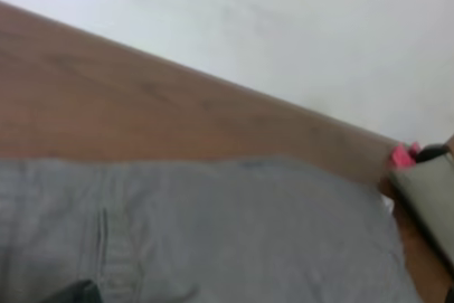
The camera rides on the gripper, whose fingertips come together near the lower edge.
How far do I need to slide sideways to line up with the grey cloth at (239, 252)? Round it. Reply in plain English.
The left/right displacement of the grey cloth at (239, 252) relative to the tool tip is 0.04 metres left.
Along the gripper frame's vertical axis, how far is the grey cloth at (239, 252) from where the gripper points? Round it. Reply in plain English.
The TCP, moving up or down in the gripper's own frame to center on the grey cloth at (239, 252), needs to go 0.18 metres down.
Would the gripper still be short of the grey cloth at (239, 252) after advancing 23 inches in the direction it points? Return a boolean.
False
